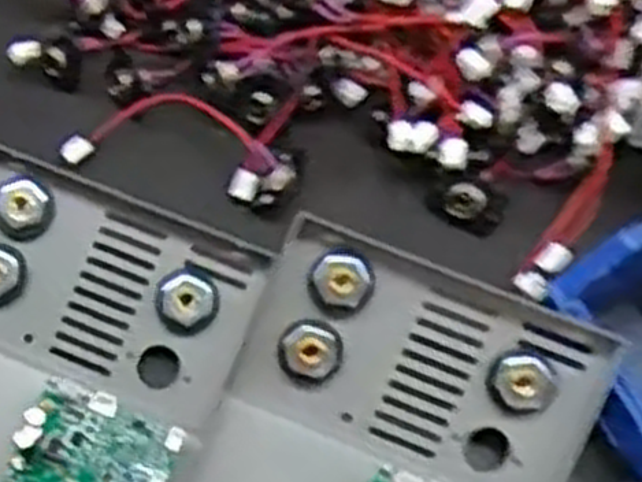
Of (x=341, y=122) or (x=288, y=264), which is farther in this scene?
(x=341, y=122)

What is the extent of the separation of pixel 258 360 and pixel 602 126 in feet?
0.709

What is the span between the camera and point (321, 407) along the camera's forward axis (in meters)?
0.528

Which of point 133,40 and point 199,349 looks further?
point 133,40

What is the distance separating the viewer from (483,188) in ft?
1.985

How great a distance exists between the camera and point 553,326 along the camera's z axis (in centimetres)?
53.8

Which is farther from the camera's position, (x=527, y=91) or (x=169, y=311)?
(x=527, y=91)

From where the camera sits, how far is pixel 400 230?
23.45 inches

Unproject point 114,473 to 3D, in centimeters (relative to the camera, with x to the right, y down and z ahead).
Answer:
(-9.3, 10.5, 48.7)

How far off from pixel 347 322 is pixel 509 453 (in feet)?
0.316

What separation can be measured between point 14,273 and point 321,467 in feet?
0.571

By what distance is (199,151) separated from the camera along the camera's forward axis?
0.651 meters

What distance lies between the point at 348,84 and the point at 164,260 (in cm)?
15.7

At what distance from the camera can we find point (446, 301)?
539 millimetres

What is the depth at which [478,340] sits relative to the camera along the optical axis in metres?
0.537

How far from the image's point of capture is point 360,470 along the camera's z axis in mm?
526

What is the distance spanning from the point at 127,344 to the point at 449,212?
0.187 m

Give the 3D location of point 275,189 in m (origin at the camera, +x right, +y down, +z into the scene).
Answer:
(-0.024, -0.026, 0.579)

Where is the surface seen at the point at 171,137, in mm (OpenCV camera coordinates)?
(-86, -60, 637)

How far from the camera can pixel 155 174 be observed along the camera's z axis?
0.648 metres

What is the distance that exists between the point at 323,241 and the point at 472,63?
132mm
